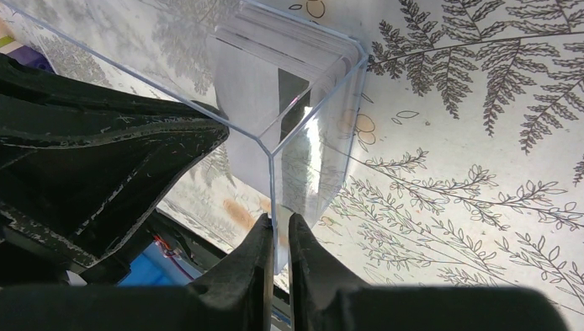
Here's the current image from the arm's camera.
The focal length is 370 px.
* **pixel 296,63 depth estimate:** 5.1 inches.
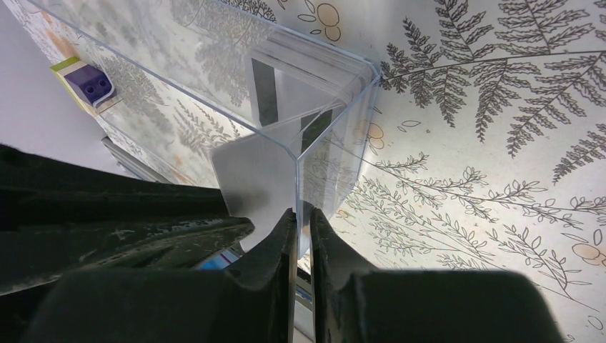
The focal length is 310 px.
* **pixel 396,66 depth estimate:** 5.0 inches.
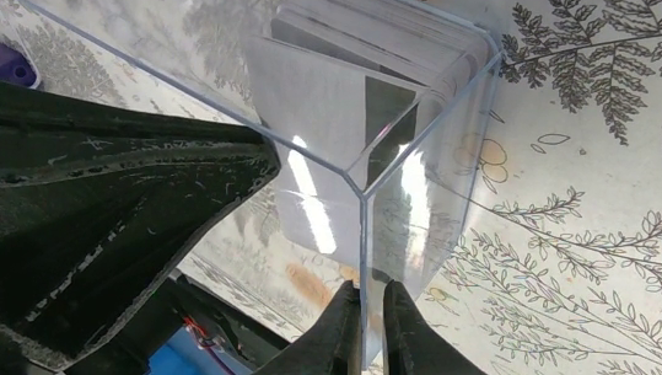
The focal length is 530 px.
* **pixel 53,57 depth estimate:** 14.0 inches.
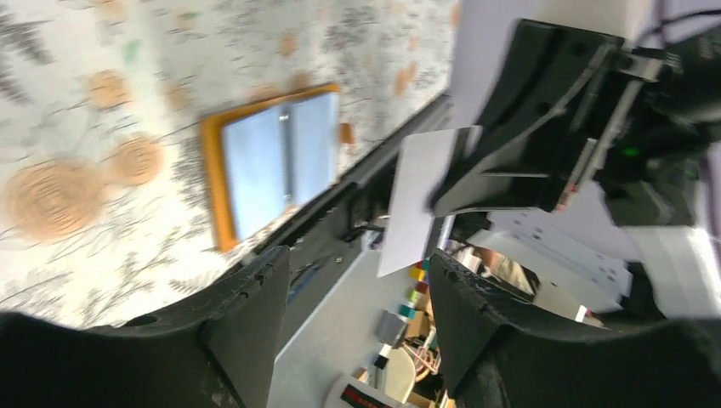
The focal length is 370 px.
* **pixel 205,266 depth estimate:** 10.6 inches.
